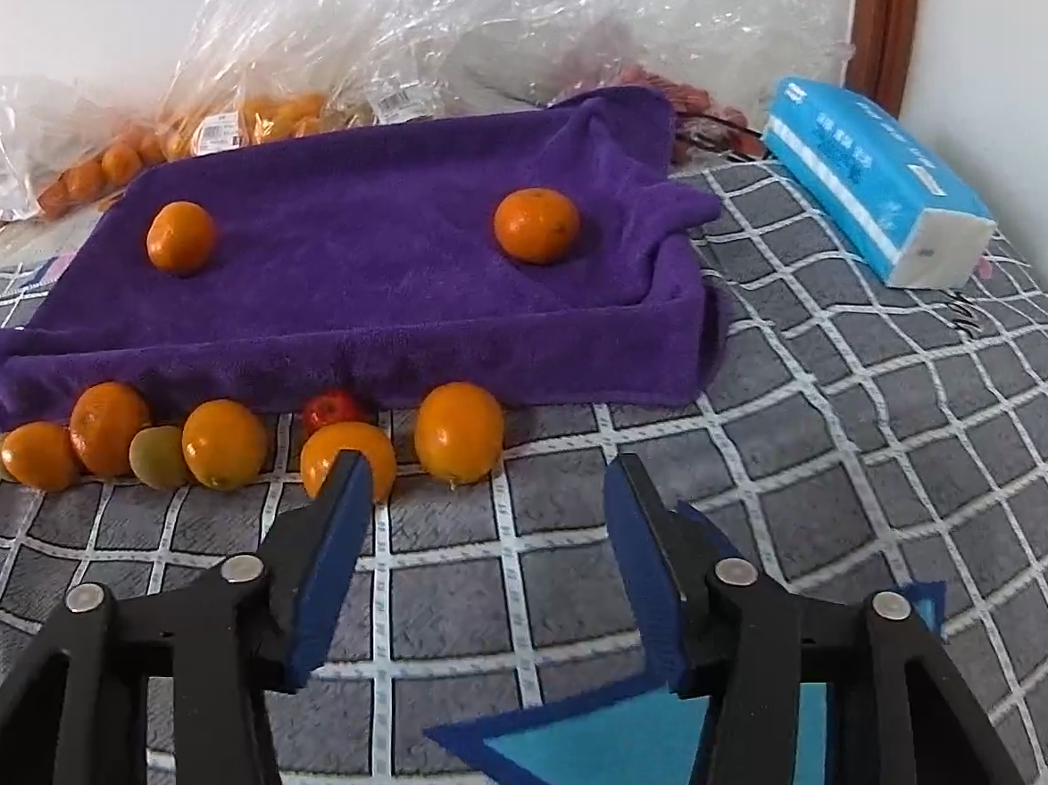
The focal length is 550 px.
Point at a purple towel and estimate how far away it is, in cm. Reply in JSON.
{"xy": [359, 270], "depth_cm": 27.7}
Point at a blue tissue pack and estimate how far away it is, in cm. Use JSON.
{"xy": [904, 210], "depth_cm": 21.4}
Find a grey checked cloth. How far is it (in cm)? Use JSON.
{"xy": [875, 435], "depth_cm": 17.5}
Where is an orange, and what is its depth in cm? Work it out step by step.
Pixel: (458, 419)
Edges: (458, 383), (458, 483)
Size in pixels = 483 - 383 = 100 px
Actual size ~ 3.5 cm
Distance from the camera = focal length * actual size / size in pixels = 550 * 3.5 / 100 = 19.2 cm
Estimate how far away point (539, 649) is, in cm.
14.1
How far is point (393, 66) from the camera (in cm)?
36.1
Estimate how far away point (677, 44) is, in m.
0.40
